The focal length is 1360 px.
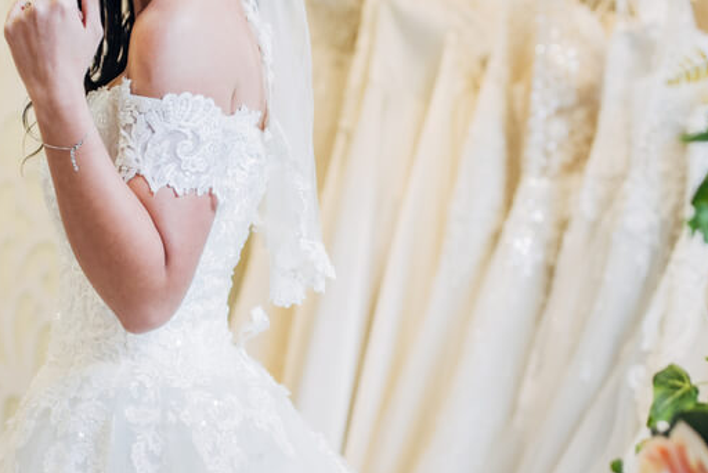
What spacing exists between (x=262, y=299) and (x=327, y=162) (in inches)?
18.9

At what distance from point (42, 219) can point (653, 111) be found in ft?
7.26

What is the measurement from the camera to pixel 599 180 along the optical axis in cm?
284

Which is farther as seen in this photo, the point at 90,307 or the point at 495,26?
the point at 495,26

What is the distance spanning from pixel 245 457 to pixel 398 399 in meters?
1.42

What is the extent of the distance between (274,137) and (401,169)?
1.47 metres

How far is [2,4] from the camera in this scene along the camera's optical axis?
4277 mm

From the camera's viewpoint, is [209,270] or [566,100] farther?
[566,100]

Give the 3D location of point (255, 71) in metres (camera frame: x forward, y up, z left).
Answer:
(1.64, 0.20, 0.12)

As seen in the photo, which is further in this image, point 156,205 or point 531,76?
point 531,76

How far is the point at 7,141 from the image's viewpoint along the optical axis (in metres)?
4.31

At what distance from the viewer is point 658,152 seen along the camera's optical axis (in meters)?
2.75

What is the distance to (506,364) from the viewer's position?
2928 mm

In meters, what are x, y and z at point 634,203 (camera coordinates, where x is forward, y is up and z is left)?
(2.74, 0.06, -0.55)

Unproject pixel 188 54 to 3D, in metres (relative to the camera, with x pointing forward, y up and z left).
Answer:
(1.54, 0.21, 0.19)

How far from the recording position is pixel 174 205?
1500 mm

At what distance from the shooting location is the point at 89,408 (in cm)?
158

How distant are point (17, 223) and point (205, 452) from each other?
9.45ft

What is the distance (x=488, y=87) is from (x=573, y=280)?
1.61 ft

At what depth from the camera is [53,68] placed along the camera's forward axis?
1397 mm

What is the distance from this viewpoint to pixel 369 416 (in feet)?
10.0
